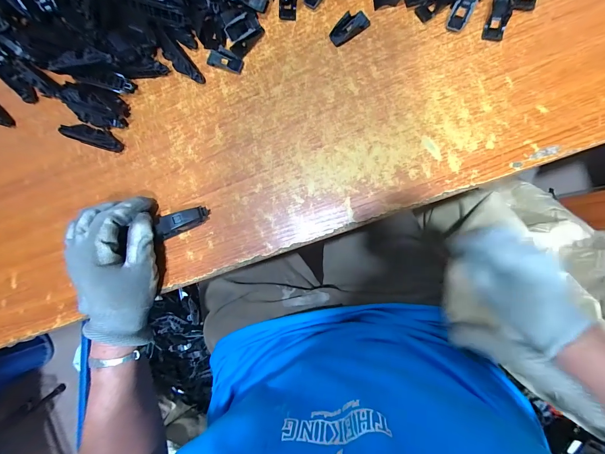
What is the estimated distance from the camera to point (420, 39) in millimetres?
297

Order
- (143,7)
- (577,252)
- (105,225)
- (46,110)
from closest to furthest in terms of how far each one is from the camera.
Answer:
(105,225) → (143,7) → (46,110) → (577,252)

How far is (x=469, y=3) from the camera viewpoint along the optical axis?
0.289 metres

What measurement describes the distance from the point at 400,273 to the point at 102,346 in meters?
0.369

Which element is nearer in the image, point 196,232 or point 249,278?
point 196,232

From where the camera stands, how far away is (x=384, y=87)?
302 millimetres

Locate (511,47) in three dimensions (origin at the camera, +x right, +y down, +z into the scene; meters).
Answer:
(0.205, -0.176, 0.283)

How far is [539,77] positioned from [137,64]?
423 mm

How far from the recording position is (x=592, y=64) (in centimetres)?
27.3

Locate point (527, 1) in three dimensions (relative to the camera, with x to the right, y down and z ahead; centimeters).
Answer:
(21.9, -21.9, 28.1)

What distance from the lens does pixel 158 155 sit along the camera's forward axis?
340mm

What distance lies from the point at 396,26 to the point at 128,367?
1.454 feet

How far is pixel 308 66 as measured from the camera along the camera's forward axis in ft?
1.038

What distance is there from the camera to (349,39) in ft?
1.017

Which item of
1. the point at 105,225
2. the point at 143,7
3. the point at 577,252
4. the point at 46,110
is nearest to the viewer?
the point at 105,225

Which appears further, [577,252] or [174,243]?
[577,252]

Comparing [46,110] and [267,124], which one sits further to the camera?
[46,110]

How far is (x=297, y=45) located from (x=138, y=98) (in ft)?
0.652

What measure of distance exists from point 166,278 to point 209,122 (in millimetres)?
184

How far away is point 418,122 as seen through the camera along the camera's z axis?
295mm

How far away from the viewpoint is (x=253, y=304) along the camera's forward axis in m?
0.414

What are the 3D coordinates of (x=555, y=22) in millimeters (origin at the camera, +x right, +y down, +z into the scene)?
(244, -198, 279)

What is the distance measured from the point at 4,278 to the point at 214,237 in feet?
0.903
